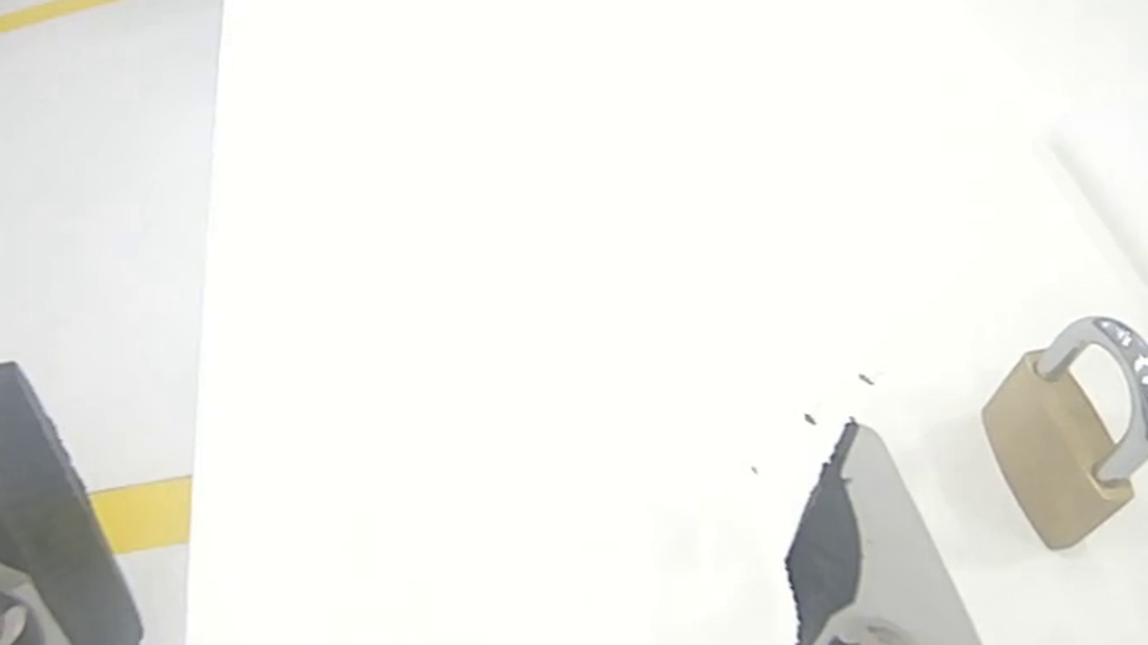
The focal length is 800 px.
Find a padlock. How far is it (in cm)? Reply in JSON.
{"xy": [1068, 482], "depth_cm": 20.0}
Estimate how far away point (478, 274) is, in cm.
30.4
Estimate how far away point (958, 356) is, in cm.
25.0
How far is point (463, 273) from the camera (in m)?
0.31
